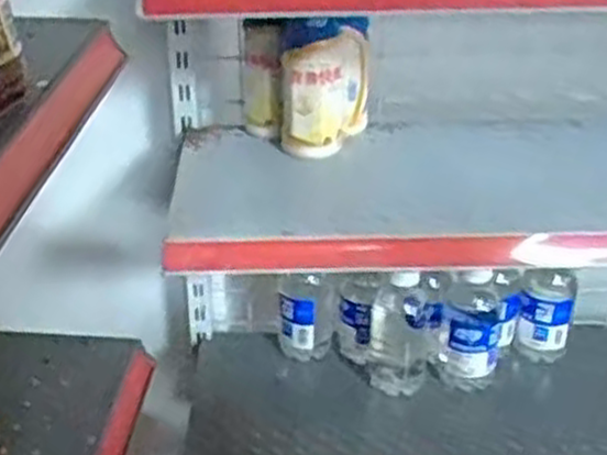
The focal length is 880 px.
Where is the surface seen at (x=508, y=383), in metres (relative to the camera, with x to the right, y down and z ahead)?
(0.268, 0.203, 1.161)

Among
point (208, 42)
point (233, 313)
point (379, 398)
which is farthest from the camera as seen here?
point (233, 313)

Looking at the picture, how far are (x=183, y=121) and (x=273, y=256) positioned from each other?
0.33 metres

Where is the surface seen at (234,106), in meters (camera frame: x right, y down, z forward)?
(-0.085, -0.151, 1.088)

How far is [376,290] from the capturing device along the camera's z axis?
1.07 metres

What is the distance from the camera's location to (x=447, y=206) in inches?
44.26

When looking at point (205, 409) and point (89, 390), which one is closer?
point (89, 390)

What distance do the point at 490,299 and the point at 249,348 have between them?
0.33 metres

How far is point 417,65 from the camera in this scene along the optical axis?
107.2 cm

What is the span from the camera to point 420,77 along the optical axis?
107.9cm

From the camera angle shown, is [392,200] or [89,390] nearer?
[89,390]

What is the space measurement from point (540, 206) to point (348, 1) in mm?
539

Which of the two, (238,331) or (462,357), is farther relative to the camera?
(238,331)

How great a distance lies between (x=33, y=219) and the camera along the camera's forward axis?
1206 mm

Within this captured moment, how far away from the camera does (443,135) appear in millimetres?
1003

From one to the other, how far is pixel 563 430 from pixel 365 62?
0.57m

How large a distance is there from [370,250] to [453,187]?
0.33 m

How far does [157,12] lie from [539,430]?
0.79 m

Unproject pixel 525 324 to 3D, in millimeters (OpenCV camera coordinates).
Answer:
(277, 122, 1112)

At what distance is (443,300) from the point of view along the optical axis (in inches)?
42.45

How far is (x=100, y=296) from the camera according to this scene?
50.73 inches

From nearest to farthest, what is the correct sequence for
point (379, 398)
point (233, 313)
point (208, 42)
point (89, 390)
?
point (89, 390) → point (208, 42) → point (379, 398) → point (233, 313)

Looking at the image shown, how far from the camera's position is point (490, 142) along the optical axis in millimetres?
1020
